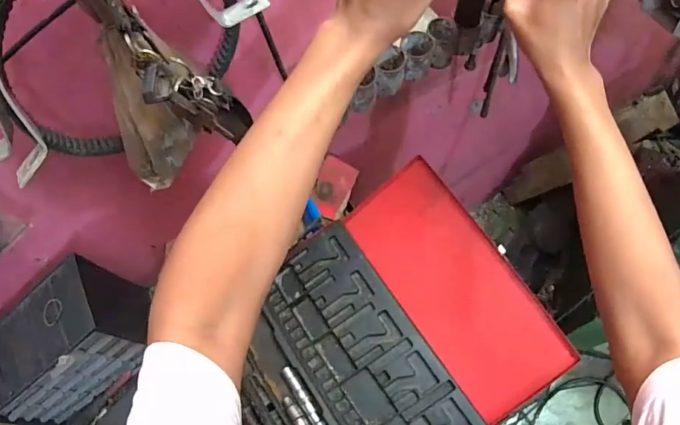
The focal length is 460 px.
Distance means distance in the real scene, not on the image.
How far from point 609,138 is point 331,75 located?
225 millimetres

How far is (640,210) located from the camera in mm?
299

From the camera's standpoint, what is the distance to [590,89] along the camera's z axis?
32.7 centimetres

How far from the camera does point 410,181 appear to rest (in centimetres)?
68.5

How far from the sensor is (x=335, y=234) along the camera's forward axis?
68.8 cm

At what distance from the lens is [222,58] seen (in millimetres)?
479

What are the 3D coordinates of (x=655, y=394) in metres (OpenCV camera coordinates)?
(0.218, 0.129, 0.247)

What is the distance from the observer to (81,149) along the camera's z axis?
0.444m

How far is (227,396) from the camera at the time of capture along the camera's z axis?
10.22 inches

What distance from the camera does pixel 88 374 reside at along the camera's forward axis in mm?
591

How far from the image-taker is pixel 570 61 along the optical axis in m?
0.325

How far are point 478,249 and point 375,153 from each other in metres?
0.333

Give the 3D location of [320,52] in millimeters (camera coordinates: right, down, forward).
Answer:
(-17, -119, 329)

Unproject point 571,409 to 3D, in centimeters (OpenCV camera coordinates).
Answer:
(68.3, 59.9, 116.0)
